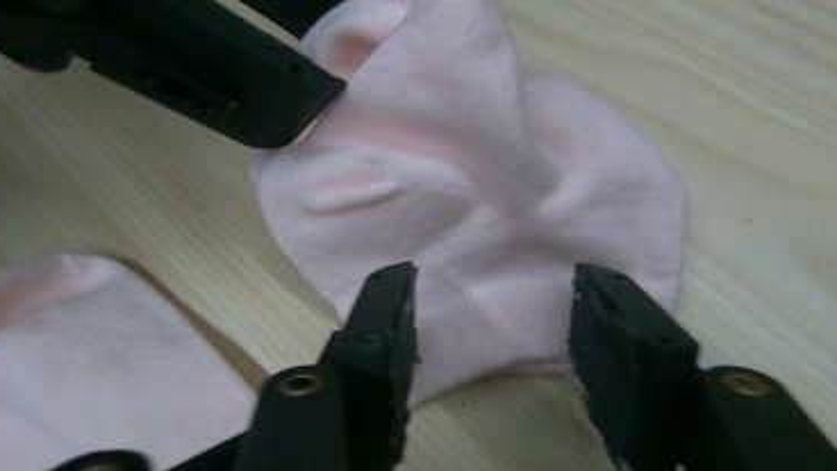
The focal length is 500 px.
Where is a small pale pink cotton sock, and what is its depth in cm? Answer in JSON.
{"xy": [471, 171], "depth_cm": 10.1}
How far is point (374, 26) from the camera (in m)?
0.104
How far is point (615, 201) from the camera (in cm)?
10.9
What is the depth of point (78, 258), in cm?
13.2
